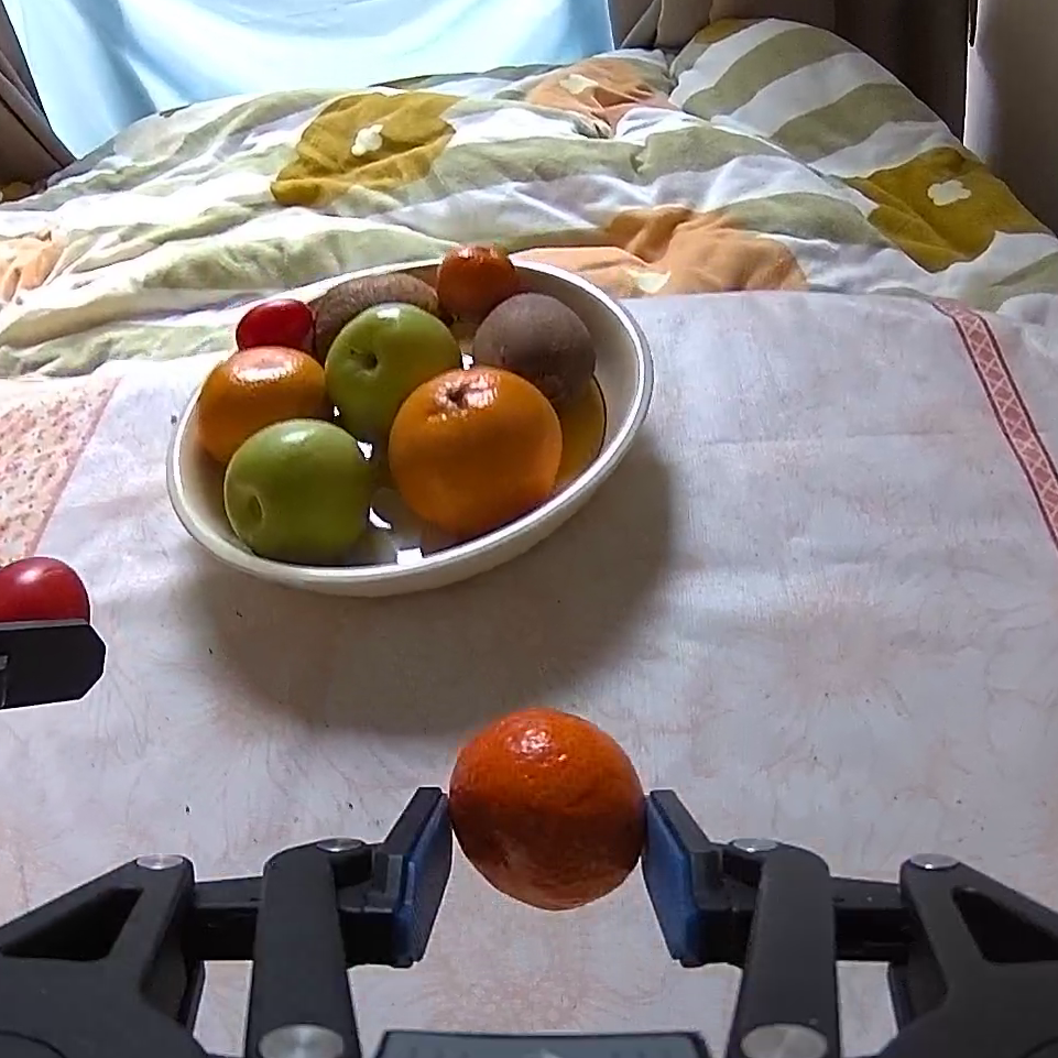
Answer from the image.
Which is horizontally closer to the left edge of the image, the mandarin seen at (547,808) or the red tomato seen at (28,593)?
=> The red tomato
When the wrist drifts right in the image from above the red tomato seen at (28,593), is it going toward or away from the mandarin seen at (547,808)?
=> Toward
